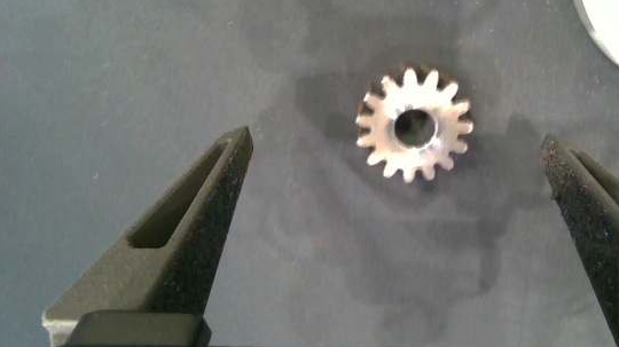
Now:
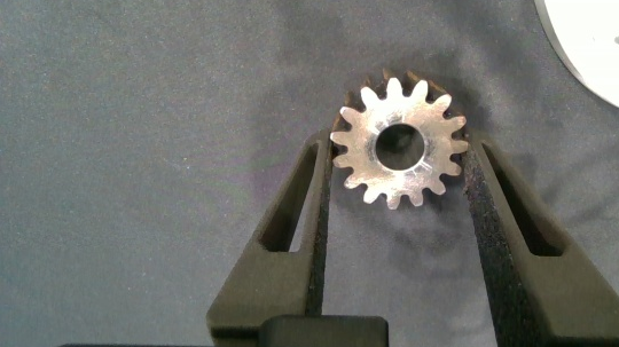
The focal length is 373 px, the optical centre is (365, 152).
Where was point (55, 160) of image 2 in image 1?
[149, 131]
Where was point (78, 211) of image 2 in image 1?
[166, 175]
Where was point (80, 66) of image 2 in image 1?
[175, 49]
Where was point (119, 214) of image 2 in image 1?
hidden
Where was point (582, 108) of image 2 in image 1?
[609, 81]
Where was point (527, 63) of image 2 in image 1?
[560, 41]
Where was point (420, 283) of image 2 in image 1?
[459, 241]
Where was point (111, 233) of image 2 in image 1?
hidden
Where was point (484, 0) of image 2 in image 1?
out of view
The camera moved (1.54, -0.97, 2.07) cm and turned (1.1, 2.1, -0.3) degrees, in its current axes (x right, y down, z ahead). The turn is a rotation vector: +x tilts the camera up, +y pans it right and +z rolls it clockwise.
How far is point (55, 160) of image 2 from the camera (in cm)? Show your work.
In image 1: (149, 131)
Lens distortion: small
Without the rotation = (149, 131) rotated by (-1.1, -2.1, 0.3) degrees = (131, 137)
Parallax in x = 131 - 55 = 76 px
Pixels from centre = 131 - 365 = -234 px
Depth = (focal length × move right - pixels from centre × move ahead) / parallax = (373 × 1.54 - (-234) × 2.07) / 76 = (574.42 - (-484.38)) / 76 = 1058.8 / 76 = 13.9 cm
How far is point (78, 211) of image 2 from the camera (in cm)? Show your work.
In image 1: (166, 175)
Lens distortion: small
Without the rotation = (166, 175) rotated by (-1.1, -2.1, 0.3) degrees = (148, 182)
Parallax in x = 148 - 78 = 70 px
Pixels from centre = 148 - 365 = -217 px
Depth = (focal length × move right - pixels from centre × move ahead) / parallax = (373 × 1.54 - (-217) × 2.07) / 70 = (574.42 - (-449.19)) / 70 = 1023.61 / 70 = 14.6 cm
